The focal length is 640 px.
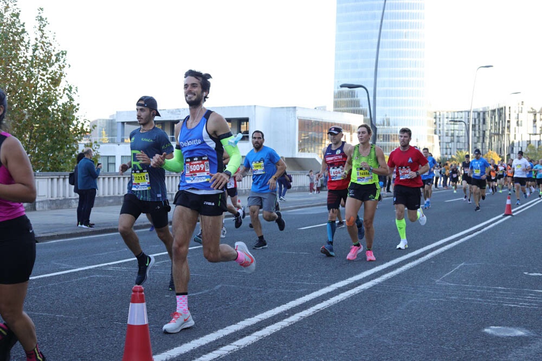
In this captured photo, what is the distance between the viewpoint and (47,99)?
23.4 metres

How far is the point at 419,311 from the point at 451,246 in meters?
5.23

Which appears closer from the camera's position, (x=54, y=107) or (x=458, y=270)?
(x=458, y=270)

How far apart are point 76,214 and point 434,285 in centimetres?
1316

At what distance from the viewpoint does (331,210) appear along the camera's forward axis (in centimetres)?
950

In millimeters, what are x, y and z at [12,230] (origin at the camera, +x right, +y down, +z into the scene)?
(-1374, 265, 3420)

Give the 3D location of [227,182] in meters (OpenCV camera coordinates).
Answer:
(-0.36, 0.01, 5.25)

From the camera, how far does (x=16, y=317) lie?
138 inches

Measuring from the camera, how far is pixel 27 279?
349 centimetres

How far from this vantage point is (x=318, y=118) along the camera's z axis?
78.4 meters

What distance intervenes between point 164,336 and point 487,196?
2917cm

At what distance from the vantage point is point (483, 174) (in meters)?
21.2

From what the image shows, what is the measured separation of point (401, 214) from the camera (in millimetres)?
10508

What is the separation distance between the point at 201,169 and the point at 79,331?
5.22 ft

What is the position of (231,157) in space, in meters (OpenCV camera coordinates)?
(-0.33, -0.19, 5.34)

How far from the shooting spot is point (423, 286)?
7.08 m

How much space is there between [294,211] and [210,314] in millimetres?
15805

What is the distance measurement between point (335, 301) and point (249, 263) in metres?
0.90

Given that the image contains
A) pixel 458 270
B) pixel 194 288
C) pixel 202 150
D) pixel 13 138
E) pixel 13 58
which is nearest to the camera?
pixel 13 138

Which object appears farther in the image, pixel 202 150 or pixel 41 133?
pixel 41 133

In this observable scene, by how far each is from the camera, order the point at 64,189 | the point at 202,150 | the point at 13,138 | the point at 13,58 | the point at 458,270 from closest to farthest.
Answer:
the point at 13,138 → the point at 202,150 → the point at 458,270 → the point at 64,189 → the point at 13,58

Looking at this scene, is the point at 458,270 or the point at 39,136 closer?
the point at 458,270

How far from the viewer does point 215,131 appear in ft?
17.5
